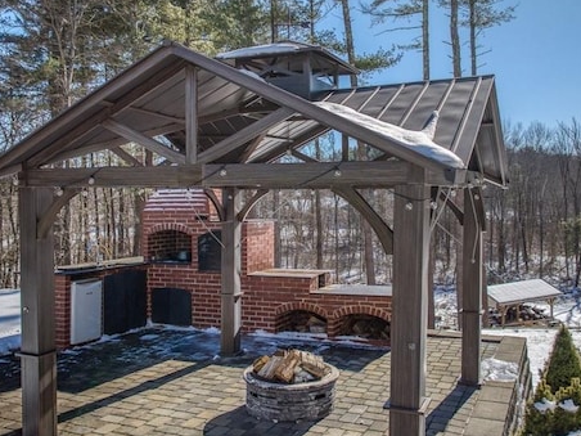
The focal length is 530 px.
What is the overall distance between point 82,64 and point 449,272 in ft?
73.8

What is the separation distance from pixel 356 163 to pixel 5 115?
48.7 ft

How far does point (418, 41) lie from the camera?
13301 millimetres

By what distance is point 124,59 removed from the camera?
12645 mm

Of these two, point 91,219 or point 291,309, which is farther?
point 91,219

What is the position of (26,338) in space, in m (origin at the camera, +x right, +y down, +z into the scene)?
(-2.29, 1.04, 4.73)

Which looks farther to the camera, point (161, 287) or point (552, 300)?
point (552, 300)

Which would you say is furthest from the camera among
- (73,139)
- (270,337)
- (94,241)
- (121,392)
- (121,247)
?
(121,247)

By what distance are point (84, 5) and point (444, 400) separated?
10732mm

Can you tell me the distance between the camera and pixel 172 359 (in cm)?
727

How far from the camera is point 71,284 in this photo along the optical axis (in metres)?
7.66

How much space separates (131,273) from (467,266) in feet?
17.7

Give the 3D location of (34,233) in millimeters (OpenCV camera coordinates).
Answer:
(-2212, 128, 4647)

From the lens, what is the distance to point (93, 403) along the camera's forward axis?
5.68 m

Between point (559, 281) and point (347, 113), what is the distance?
28187mm

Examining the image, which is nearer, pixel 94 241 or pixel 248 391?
pixel 248 391

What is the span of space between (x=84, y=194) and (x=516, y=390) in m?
13.8

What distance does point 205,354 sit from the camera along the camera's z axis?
7489mm

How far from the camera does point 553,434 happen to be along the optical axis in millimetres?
3250

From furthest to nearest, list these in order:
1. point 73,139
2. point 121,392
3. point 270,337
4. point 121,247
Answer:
point 121,247
point 270,337
point 121,392
point 73,139

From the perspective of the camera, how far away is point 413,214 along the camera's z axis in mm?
3473

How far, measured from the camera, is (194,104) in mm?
4117

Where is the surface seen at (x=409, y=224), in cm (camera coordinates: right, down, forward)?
(79, 4, 349)
